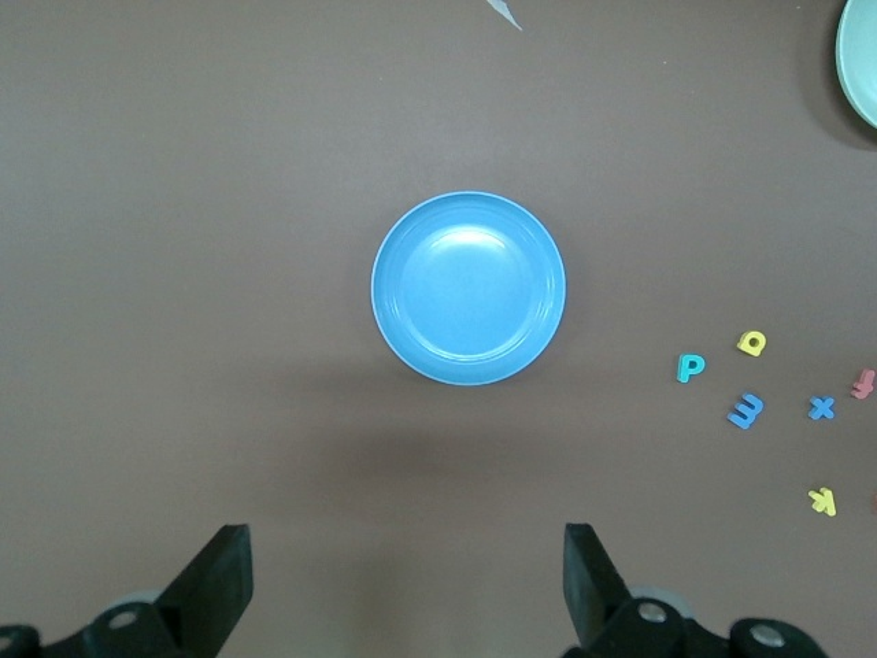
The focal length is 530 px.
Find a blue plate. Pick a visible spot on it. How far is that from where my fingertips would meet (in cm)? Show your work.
Where the fingertips would meet: pixel (409, 535), depth ~ 16.4 cm
Blue plate: pixel (467, 274), depth ~ 55.7 cm
Ahead = object depth - fingertip depth = 55.7 - 16.4 = 39.3 cm
Right of the fingertips ~ 3.7 cm
Down from the fingertips ~ -12.5 cm
Total distance = sqrt(ahead**2 + right**2 + down**2) = sqrt(39.3**2 + 3.7**2 + (-12.5)**2) = 41.4 cm
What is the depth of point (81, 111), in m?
0.531
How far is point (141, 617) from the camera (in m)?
0.104
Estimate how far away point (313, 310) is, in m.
0.565
